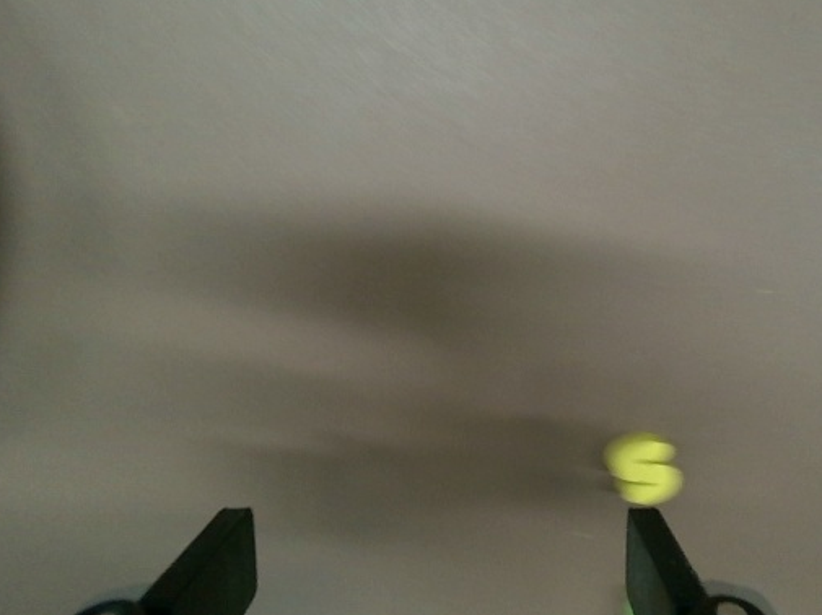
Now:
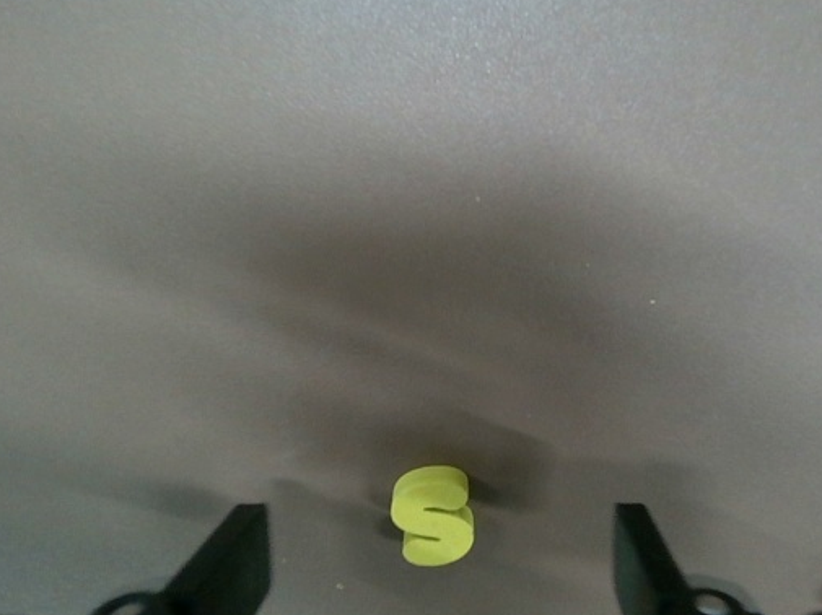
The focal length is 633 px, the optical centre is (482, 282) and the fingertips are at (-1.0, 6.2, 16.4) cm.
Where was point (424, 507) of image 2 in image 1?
[638, 461]
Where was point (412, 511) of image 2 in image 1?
[628, 465]
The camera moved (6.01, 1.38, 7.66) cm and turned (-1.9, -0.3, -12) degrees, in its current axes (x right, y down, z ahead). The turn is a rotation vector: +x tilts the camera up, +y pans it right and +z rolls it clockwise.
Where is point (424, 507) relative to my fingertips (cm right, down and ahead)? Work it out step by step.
Match in image 1: (638, 461)
Lens distortion: small
With the camera's turn undone = (638, 461) rotated by (1.9, 0.3, 12) degrees = (602, 467)
Parallax in x = 602 − 424 = 178 px
Pixels from centre = 602 − 482 = 120 px
Depth = (focal length × move right − pixels from centre × move ahead) ÷ parallax = (633 × 6.01 − 120 × 7.66) ÷ 178 = (3804.33 − 919.2) ÷ 178 = 2885.13 ÷ 178 = 16.2 cm
Right of the camera = (x − centre x) × depth ÷ focal length = (424 − 482) × 16.2 ÷ 633 = -1.5 cm
Down from the camera = (y − centre y) × depth ÷ focal length = (507 − 282) × 16.2 ÷ 633 = 5.8 cm
From the fingertips = (right, down, depth) − fingertips = (-1.5, 5.8, 16.2) − (-1.0, 6.2, 16.4) = (-0.5, -0.4, -0.2) cm
Between the fingers? yes
